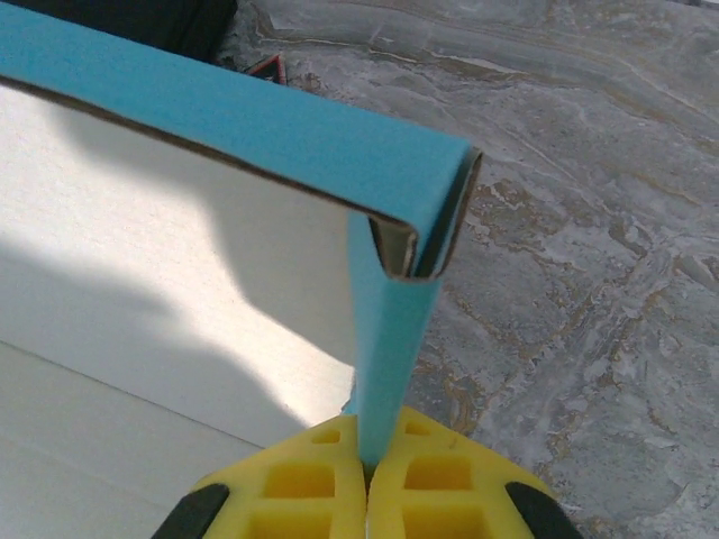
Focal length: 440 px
Guess how far pixel (x=394, y=434) is from the lens. I need it in inches.
Answer:
3.1 inches
Guess how far pixel (x=624, y=372) is from the lens. I need it in inches.
Answer:
9.4 inches
Guess how far pixel (x=261, y=463) is from the lens. I need it in inches.
Answer:
2.8 inches
Guess how far pixel (x=629, y=261) is from the lens. I need it in inches.
Answer:
10.3 inches
